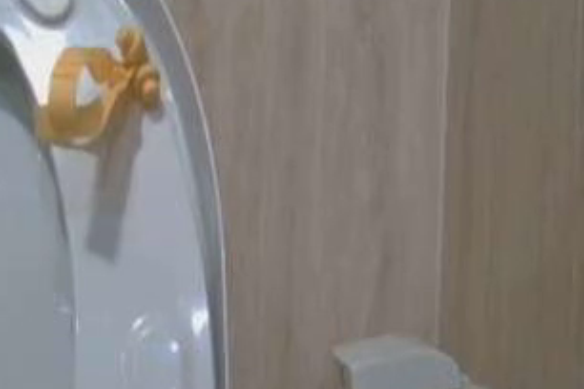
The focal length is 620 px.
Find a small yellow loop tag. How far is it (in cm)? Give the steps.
Pixel: (125, 79)
Edges: (38, 112), (153, 65)
Apparent span = sqrt((153 - 38)^2 + (112 - 65)^2) = 124 px
True span ≈ 7.2 cm
Distance = focal length * true span / apparent span = 620 * 7.2 / 124 = 36.0 cm
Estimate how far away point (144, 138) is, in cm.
38.7
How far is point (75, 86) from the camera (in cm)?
35.7
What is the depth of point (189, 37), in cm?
68.9
